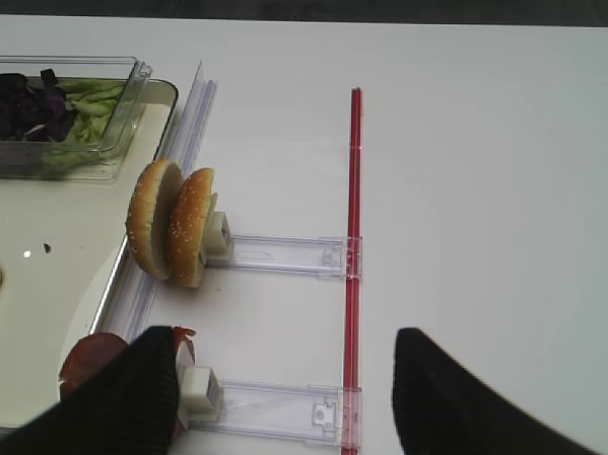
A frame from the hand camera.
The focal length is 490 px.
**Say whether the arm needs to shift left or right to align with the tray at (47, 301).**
left

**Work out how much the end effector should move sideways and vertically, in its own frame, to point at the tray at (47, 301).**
187 millimeters to the left; 125 millimeters down

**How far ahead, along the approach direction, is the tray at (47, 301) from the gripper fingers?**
248 millimeters

